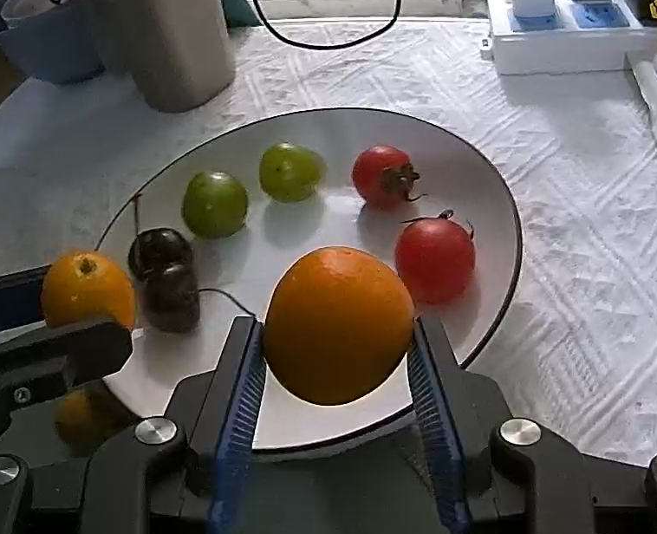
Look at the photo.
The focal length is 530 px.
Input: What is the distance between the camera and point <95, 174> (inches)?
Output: 12.5 in
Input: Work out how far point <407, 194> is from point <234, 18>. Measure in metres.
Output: 0.270 m
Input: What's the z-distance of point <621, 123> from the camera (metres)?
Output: 0.244 m
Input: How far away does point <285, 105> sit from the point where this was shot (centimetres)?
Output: 32.1 cm
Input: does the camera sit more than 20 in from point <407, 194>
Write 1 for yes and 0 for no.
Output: 0
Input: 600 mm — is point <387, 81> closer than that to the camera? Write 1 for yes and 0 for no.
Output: 1
